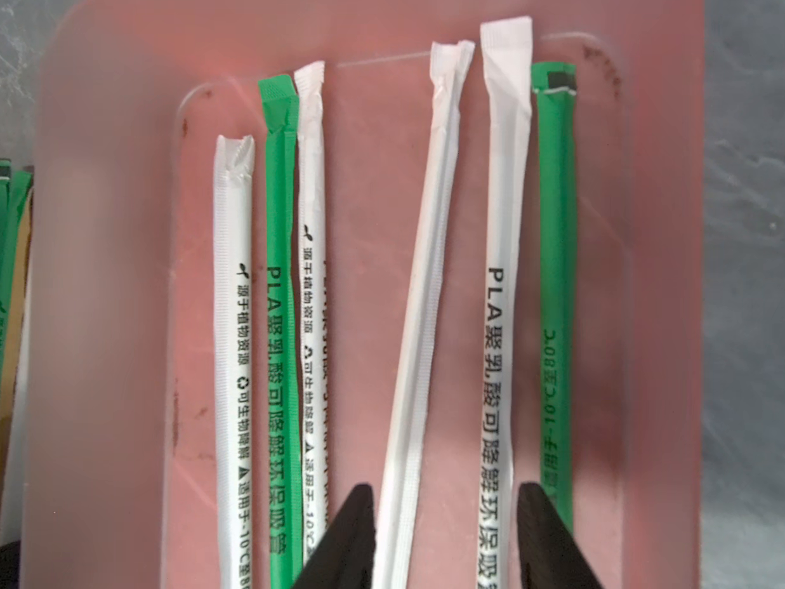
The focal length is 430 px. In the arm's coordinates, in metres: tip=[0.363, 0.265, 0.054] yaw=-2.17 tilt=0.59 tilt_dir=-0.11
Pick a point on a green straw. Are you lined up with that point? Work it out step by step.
Green straw: pixel (278, 94)
Going straight down, the gripper lands at: (481, 457)
Error right in the image ≈ -0.073 m
Error up in the image ≈ 0.110 m
Image right, in the arm's axes = (cos(yaw), sin(yaw)) = (cos(-2.17), sin(-2.17)) = (-0.564, -0.826)
Image up, in the arm's axes = (-sin(yaw), cos(yaw)) = (0.826, -0.564)
Move = error right * image right + error up * image up = -0.073 * (-0.564, -0.826) + 0.110 * (0.826, -0.564) = (0.132, -0.002) m
Target = tip + move = (0.363, 0.265) + (0.132, -0.002) = (0.495, 0.263) m
Distance to move = sqrt(0.132^2 + (-0.002)^2) = 0.132 m
Lined up (within 0.02 m)? 0.132 >= 0.02, so no
